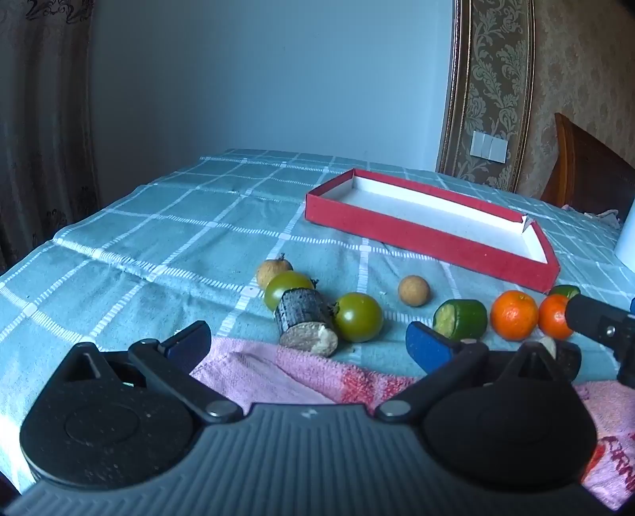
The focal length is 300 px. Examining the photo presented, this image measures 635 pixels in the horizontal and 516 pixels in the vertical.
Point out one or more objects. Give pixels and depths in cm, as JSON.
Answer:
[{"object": "pink towel", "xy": [286, 373], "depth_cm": 14.8}, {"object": "red tray", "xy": [429, 234], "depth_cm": 29.3}]

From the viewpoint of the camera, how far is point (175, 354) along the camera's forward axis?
0.321 feet

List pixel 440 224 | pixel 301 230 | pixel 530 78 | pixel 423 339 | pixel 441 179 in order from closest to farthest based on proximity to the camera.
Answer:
pixel 423 339, pixel 301 230, pixel 440 224, pixel 441 179, pixel 530 78

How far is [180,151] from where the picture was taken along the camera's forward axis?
2.908 feet

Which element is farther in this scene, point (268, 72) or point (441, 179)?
point (268, 72)

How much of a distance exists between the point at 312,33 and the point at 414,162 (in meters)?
0.562

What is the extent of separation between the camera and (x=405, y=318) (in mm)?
220

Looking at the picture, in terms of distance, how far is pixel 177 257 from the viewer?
0.267 metres

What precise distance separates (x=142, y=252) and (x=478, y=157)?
1051 millimetres

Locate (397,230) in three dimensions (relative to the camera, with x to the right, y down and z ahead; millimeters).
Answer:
(96, -22, 310)

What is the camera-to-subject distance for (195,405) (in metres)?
0.063

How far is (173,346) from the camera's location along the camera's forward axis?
0.098 meters

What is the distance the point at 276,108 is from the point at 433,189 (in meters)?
0.619

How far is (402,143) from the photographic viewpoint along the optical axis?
93.6 centimetres

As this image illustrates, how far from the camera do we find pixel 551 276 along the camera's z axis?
0.794 feet

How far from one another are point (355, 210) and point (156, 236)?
22.4 centimetres

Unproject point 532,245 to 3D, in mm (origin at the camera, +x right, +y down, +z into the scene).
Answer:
(328, -9, 344)

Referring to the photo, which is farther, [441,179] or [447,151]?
[447,151]
